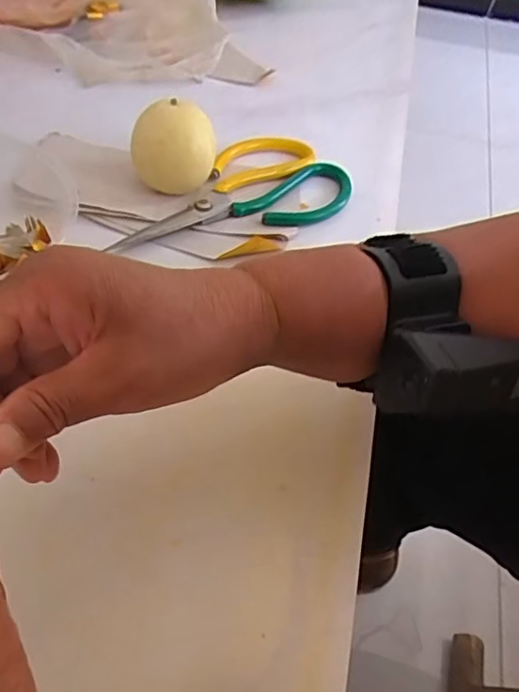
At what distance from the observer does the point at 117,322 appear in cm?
19.6

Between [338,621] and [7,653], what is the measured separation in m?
0.166

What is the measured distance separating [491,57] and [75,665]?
1.492 m

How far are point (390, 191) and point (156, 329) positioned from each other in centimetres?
33.1

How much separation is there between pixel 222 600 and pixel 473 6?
137.2 centimetres

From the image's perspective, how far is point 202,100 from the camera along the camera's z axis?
0.536 meters

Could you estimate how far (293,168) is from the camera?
478 mm

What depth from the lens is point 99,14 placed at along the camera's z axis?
526mm

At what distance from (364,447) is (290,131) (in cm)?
32.6

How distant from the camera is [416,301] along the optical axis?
0.260m

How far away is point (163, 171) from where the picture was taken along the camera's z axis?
0.428 meters

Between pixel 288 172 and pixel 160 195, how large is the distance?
0.105 metres

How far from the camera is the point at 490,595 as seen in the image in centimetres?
68.9

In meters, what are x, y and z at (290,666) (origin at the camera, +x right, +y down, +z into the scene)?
(0.013, 0.146, 0.233)

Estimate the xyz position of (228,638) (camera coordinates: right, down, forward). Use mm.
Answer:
(-16, 136, 237)

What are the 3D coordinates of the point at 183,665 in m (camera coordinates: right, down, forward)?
(-0.035, 0.144, 0.226)

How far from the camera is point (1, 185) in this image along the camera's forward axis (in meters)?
0.416

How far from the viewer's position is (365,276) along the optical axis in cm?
25.3
